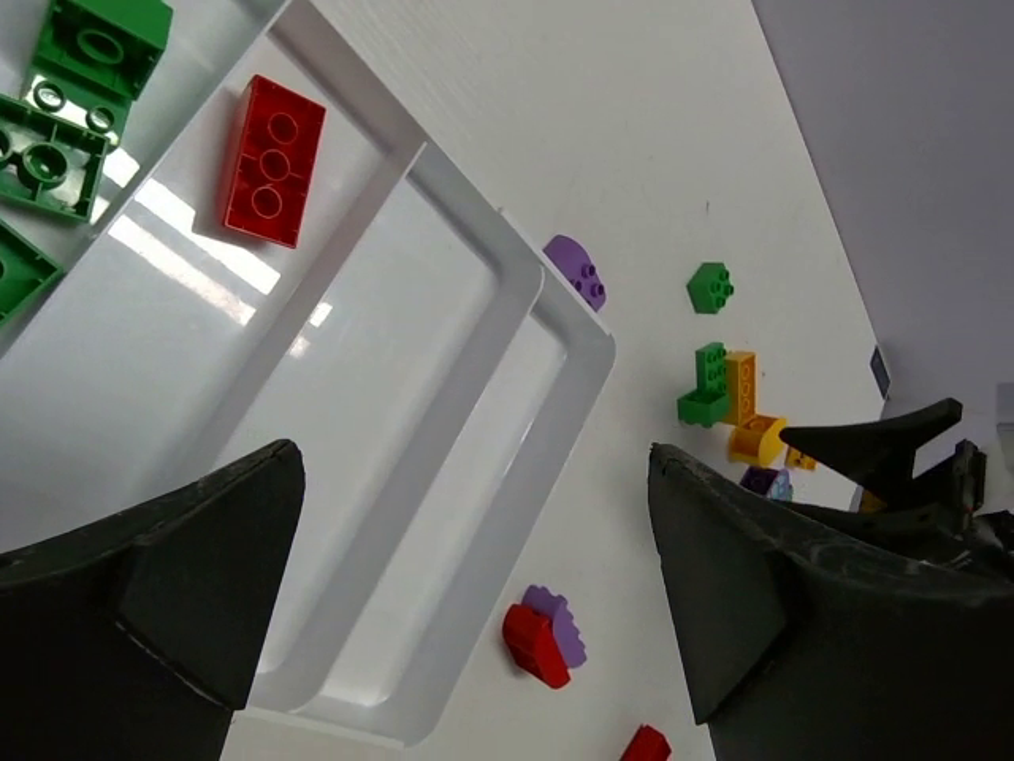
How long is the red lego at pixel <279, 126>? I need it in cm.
6.3 centimetres.
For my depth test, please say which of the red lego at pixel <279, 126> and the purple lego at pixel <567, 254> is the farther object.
The purple lego.
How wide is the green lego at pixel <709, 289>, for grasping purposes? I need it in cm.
3.5 centimetres.
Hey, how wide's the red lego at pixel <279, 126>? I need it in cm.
3.4 centimetres.
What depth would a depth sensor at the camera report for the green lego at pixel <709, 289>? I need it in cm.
51.5 centimetres.
